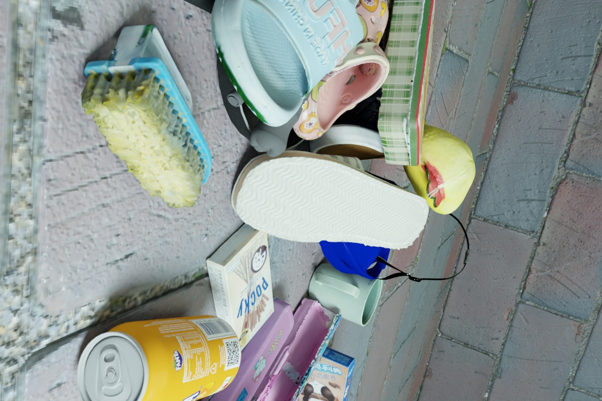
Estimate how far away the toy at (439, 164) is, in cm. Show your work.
Edge pixels: (461, 140), (429, 206)
Real size across the line of sight: about 10.7 cm
Size in the image = sqrt((461 - 429)^2 + (206 - 140)^2) = 73 px
Focal length: about 510 px
Depth = focal length * real size / size in the image = 510 * 10.7 / 73 = 74.8 cm
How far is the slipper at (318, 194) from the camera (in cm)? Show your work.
Edge pixels: (234, 185), (428, 217)
Real size across the line of sight: about 23.8 cm
Size in the image = sqrt((428 - 234)^2 + (217 - 185)^2) = 197 px
Depth = focal length * real size / size in the image = 510 * 23.8 / 197 = 61.6 cm
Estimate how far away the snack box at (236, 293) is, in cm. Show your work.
Edge pixels: (233, 232), (244, 347)
Real size across the line of sight: about 13.8 cm
Size in the image = sqrt((244 - 233)^2 + (347 - 232)^2) = 116 px
Depth = focal length * real size / size in the image = 510 * 13.8 / 116 = 60.7 cm
